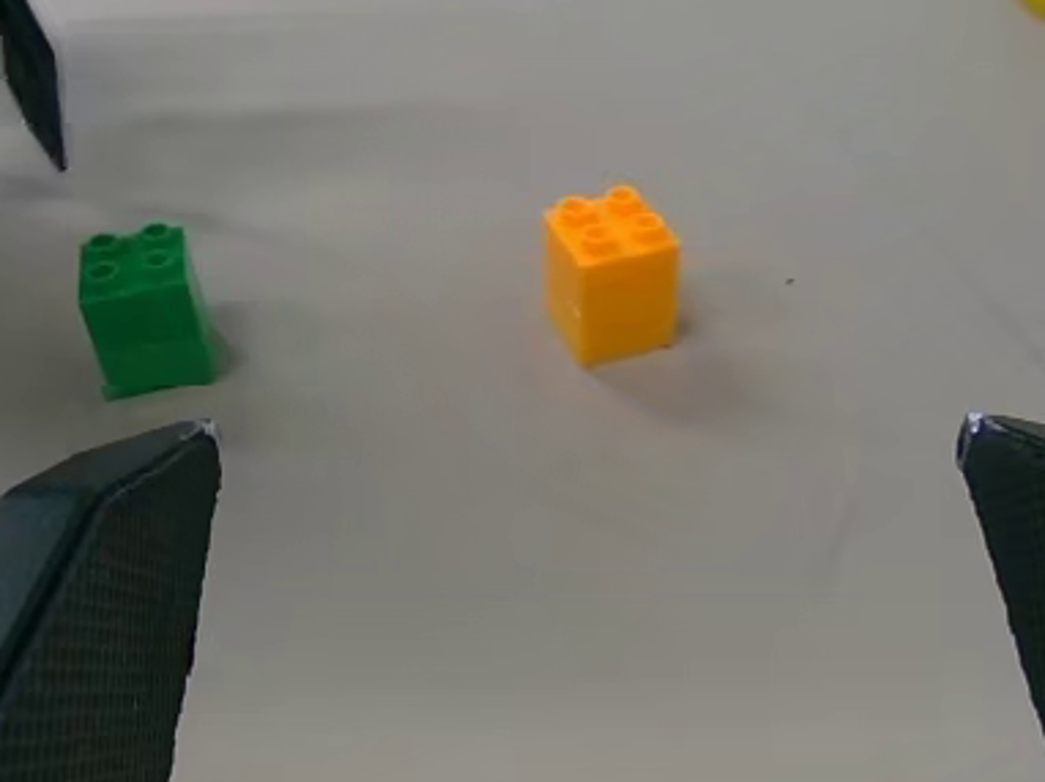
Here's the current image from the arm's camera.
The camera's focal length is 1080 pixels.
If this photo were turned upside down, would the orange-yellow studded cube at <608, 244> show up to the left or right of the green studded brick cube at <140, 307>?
left

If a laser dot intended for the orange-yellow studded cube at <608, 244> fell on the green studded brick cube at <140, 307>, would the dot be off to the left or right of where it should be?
left

